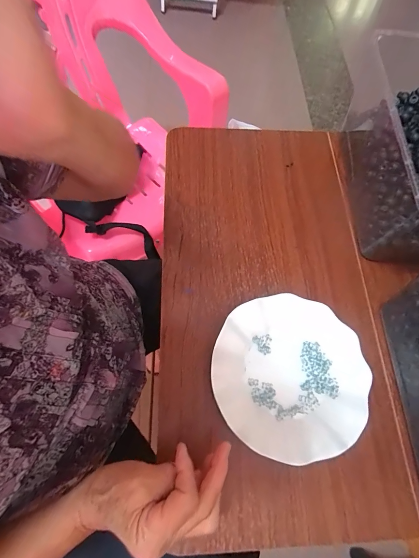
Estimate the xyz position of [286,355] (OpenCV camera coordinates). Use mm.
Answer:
(97, 97, 365)

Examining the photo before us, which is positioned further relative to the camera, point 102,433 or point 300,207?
point 300,207

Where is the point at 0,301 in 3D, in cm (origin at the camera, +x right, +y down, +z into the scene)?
(-15.5, 1.7, 21.4)

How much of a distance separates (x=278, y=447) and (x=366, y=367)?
5.54 inches

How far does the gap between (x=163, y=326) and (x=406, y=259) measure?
1.196ft

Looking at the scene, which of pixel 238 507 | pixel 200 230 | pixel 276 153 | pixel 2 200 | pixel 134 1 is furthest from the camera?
pixel 134 1

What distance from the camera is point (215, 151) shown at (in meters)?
0.479

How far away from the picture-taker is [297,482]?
323 millimetres

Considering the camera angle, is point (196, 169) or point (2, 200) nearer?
point (2, 200)

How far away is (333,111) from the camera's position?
1.316 m

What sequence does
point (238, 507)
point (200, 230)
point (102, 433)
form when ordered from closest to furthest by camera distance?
point (238, 507), point (102, 433), point (200, 230)

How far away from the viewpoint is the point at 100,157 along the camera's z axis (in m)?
0.201

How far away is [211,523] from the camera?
10.05 inches

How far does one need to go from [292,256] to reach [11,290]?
0.347 meters

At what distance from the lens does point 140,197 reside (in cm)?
72.6

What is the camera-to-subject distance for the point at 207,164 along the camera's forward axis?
47.0 centimetres

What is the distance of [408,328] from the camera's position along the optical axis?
0.335 meters

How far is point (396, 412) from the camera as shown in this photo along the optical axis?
1.178 feet

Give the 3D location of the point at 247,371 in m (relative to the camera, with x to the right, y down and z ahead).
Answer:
(0.047, 0.113, 0.354)

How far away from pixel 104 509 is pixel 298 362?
0.249 m

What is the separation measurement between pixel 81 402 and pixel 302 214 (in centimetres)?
39.2

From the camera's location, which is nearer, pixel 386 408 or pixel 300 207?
pixel 386 408

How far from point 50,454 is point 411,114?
25.77 inches
